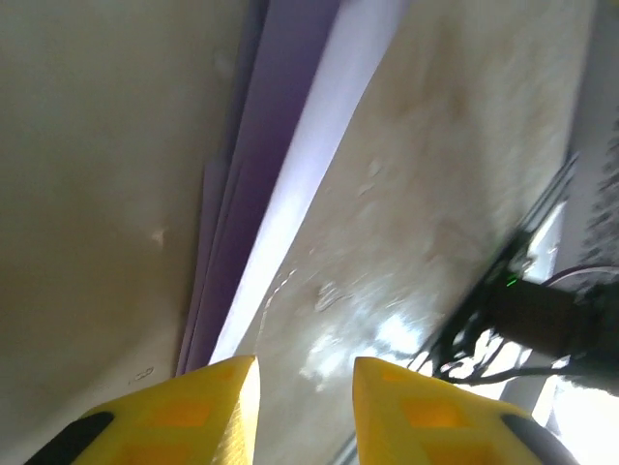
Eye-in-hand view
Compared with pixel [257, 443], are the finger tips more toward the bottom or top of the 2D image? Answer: Top
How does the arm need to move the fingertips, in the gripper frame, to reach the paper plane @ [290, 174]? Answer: Left: 0.5cm / up: 3.5cm / forward: 5.0cm
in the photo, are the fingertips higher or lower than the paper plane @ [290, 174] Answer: Lower
